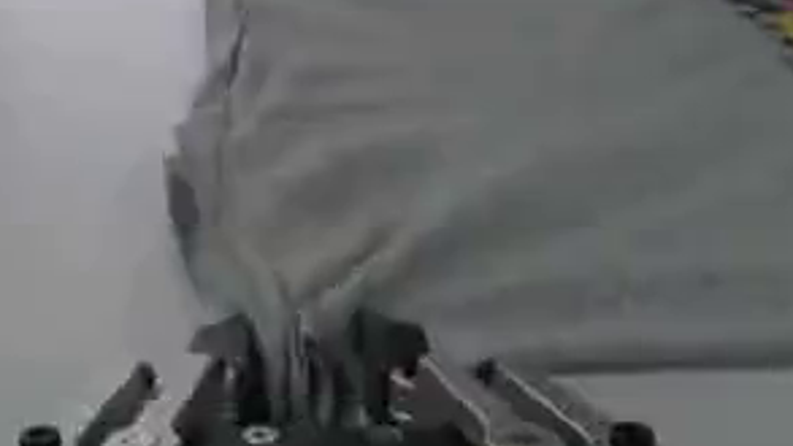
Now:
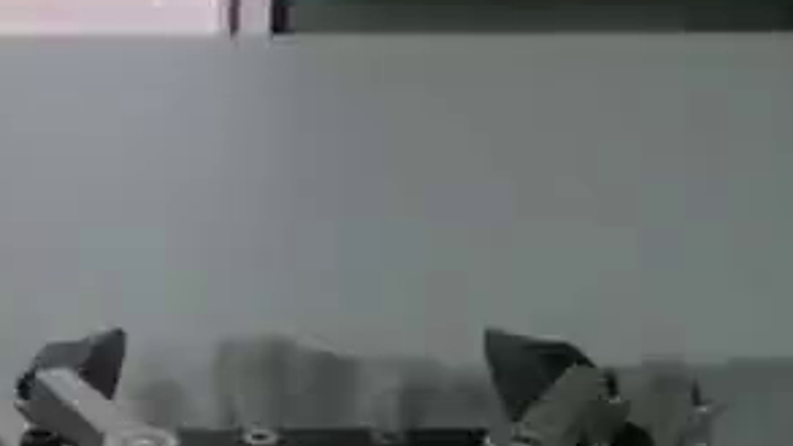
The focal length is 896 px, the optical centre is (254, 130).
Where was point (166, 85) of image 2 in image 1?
out of view
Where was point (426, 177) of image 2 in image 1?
out of view
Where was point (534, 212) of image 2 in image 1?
out of view
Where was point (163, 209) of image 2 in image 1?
out of view
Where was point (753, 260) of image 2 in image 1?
out of view
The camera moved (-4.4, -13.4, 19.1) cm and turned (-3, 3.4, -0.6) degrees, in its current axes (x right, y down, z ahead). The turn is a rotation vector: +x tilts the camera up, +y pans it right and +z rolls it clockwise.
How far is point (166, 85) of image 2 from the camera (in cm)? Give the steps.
Match in image 1: out of view, so can't triangulate
Estimated depth: about 37.2 cm
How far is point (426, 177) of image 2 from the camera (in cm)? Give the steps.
Match in image 1: out of view, so can't triangulate
Estimated depth: about 31.6 cm
